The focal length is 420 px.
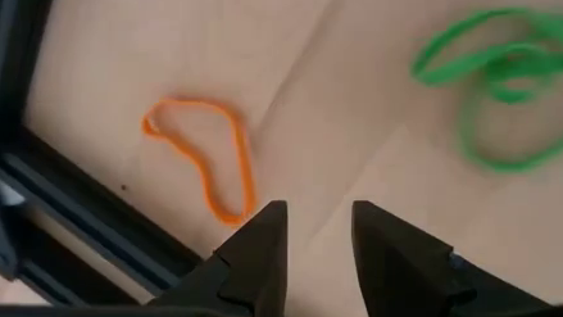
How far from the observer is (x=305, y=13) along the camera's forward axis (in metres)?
0.154

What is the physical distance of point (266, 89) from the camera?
168mm

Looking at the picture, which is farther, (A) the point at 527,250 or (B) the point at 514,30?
(A) the point at 527,250

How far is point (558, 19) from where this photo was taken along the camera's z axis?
0.422 ft

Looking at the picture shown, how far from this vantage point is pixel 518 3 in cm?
13.1

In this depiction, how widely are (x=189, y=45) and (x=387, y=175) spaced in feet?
0.320

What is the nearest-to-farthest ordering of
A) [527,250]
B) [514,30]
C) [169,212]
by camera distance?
[514,30] < [527,250] < [169,212]

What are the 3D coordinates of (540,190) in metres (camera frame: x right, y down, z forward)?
(0.093, 0.011, 0.147)

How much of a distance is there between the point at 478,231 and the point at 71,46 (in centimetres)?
19.5

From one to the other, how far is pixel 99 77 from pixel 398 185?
0.470 ft

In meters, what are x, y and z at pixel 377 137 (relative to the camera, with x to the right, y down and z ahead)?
(0.037, -0.008, 0.160)

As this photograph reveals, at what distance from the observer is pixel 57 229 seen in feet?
0.735

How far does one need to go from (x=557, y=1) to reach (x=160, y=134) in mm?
160

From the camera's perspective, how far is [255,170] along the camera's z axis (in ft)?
0.596

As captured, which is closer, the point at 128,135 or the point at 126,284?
the point at 128,135

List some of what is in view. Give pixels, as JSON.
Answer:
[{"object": "orange rubber band", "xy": [203, 158]}]

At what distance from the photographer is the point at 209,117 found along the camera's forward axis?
181 mm

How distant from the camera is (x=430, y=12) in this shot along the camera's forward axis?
14.0cm
